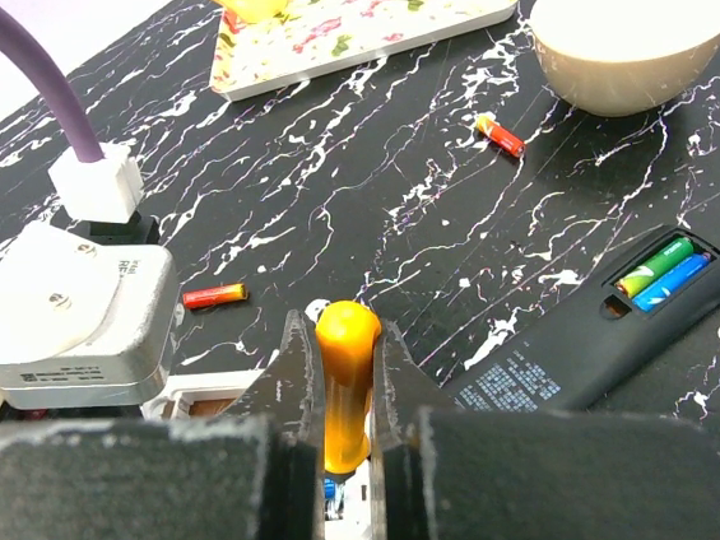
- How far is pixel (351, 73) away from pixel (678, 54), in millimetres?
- 265 mm
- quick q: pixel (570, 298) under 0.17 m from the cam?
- No
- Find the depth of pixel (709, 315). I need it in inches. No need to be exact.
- 10 in
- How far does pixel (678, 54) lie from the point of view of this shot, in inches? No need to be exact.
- 11 in
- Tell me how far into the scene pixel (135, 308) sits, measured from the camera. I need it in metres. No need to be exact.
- 0.13 m
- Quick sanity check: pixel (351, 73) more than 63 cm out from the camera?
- No
